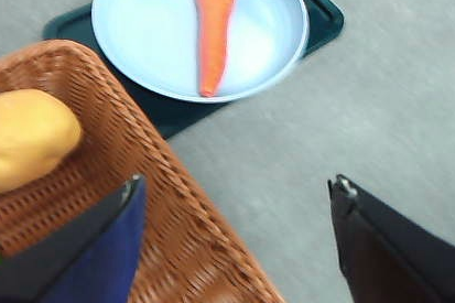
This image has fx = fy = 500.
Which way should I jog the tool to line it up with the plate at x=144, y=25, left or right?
left
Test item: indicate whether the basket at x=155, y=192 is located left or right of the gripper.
left
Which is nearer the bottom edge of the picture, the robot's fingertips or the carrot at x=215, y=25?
the robot's fingertips
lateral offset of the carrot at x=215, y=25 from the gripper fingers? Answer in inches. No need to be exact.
1 inch left
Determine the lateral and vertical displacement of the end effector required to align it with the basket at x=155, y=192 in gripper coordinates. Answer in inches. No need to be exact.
left by 2 inches / down by 5 inches
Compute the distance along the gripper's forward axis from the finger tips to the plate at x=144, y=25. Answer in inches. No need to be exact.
15 inches
